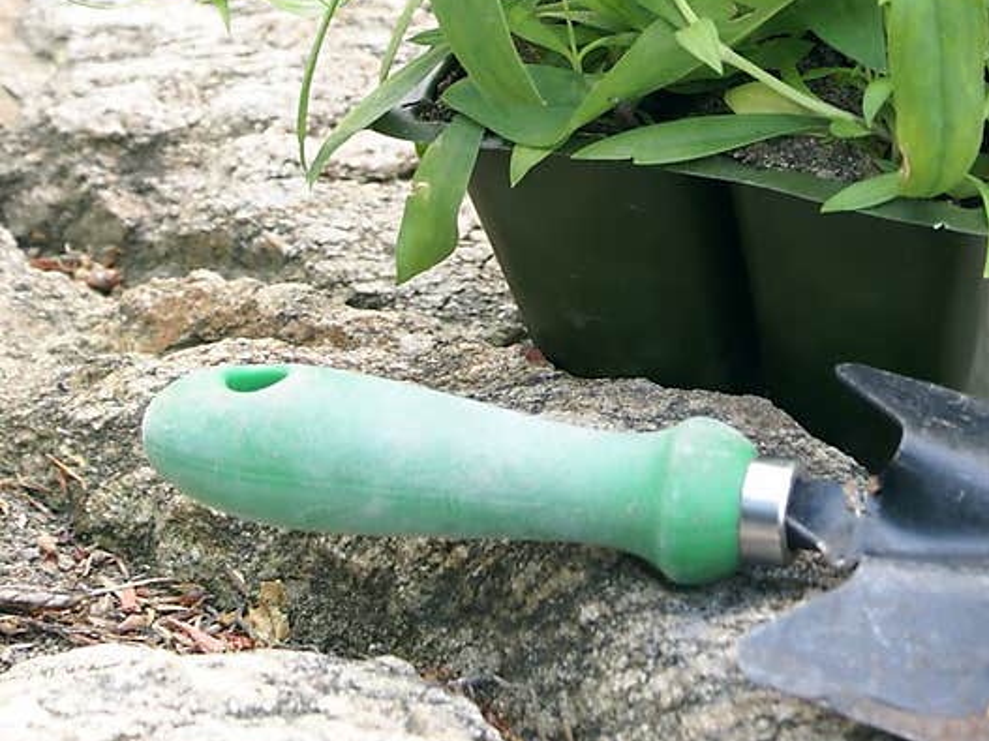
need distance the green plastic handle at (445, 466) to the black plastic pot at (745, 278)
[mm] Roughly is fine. 109 millimeters
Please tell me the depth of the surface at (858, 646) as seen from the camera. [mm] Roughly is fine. 674 millimeters
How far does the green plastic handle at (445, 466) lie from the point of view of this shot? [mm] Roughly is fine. 704 millimeters
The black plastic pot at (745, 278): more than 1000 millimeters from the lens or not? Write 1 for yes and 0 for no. 0
